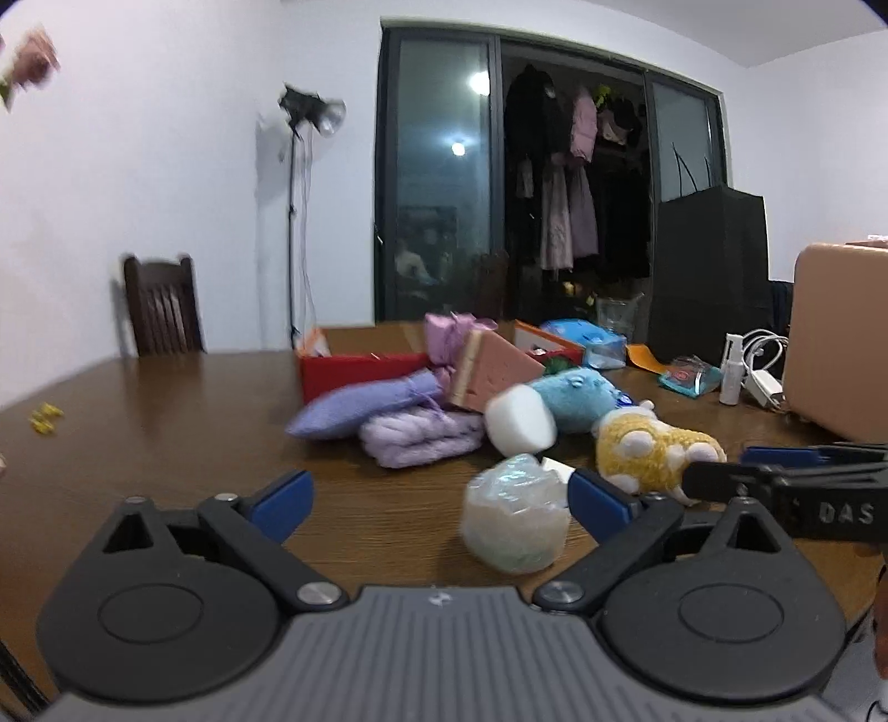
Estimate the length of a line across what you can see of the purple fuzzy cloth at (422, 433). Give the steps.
Actual span ≈ 4.8 cm
Edges: (416, 407), (429, 463)
Span in pixels = √((429 - 416)² + (463 - 407)²) = 57 px
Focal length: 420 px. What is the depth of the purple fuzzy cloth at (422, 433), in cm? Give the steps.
Depth = focal length · actual span / span in pixels = 420 · 4.8 / 57 = 35.4 cm
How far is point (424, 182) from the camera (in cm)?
203.7
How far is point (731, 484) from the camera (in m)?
0.149
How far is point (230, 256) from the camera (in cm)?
153.2
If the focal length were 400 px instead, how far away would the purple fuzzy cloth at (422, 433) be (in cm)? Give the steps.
Depth = focal length · actual span / span in pixels = 400 · 4.8 / 57 = 33.7 cm
